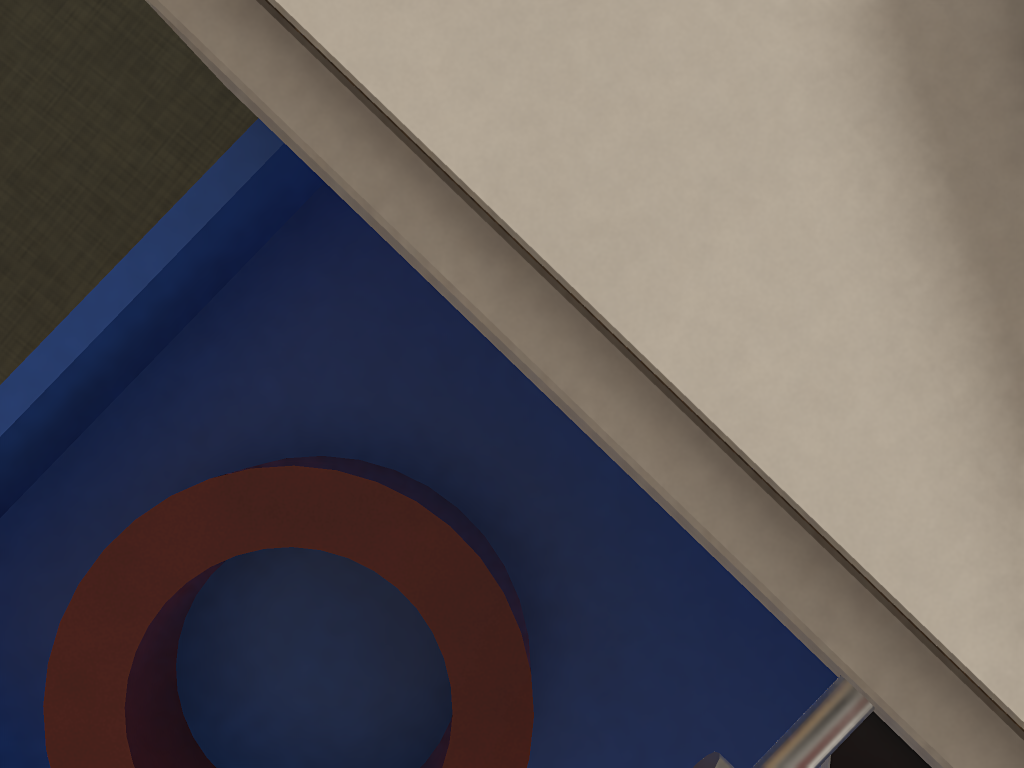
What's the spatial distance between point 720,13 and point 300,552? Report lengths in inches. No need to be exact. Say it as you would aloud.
nine inches
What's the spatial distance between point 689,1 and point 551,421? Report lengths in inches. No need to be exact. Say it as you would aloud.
seven inches
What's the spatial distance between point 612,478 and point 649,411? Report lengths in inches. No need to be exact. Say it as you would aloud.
six inches
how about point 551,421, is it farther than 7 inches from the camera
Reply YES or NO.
YES
